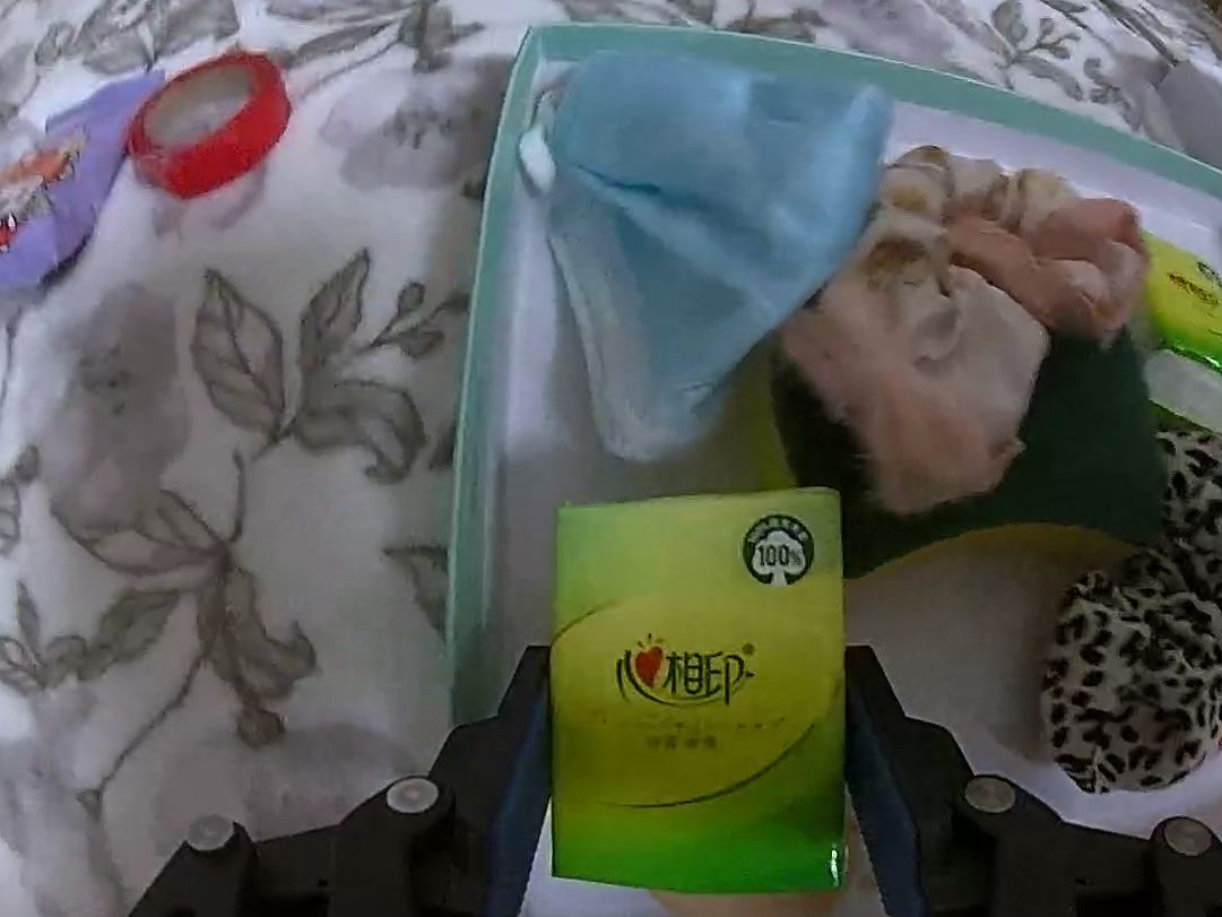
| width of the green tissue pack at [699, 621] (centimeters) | 4.5 |
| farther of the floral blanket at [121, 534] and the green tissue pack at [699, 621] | floral blanket |
